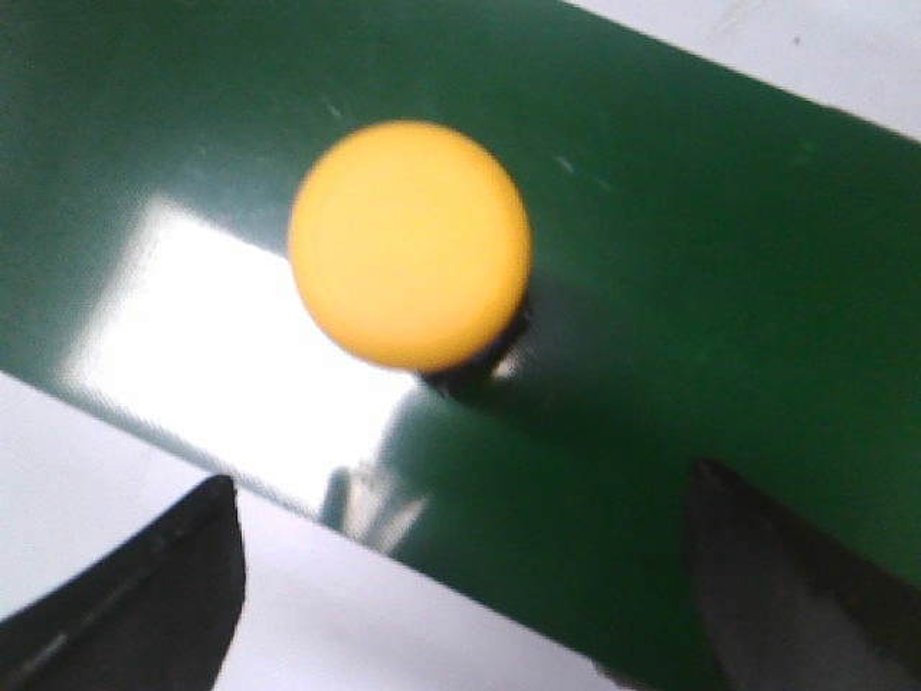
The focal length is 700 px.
Input: Say how the jaws should travel, in their own frame, to arrive at the button. Reply in plain English.
Output: About 8mm to the left, 49mm up and 4mm back.
